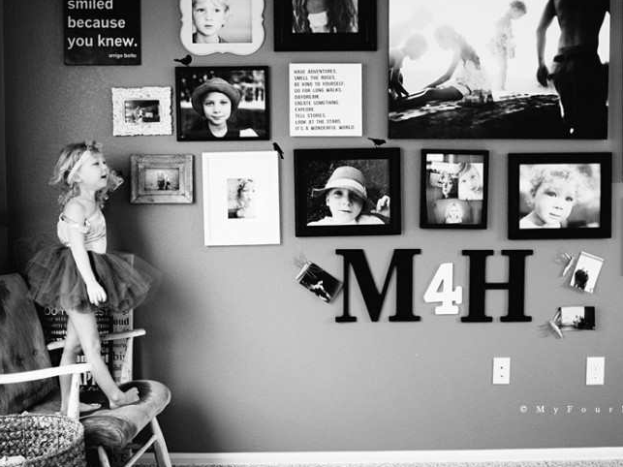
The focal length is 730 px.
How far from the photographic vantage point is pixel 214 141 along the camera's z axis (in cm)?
296

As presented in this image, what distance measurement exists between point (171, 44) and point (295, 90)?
528 mm

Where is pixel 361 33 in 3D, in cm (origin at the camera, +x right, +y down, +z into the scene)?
(20, -79, 288)

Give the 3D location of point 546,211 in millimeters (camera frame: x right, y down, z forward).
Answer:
(959, -88, 2930)

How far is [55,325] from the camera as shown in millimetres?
2953

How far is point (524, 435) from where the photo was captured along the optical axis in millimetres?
3046

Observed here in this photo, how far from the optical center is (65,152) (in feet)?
8.83

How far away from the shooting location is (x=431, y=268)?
2993 millimetres

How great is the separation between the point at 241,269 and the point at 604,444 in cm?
168

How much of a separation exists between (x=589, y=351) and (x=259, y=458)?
1438 millimetres

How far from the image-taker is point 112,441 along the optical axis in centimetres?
241

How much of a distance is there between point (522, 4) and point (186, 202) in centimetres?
156

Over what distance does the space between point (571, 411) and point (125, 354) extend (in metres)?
1.83

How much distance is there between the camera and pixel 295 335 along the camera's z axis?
9.96 ft

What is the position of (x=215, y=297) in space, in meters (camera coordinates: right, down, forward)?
(-0.39, 0.26, 3.03)

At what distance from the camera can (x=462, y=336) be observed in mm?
3012

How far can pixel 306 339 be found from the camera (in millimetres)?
3035

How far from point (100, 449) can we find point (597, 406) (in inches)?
77.2
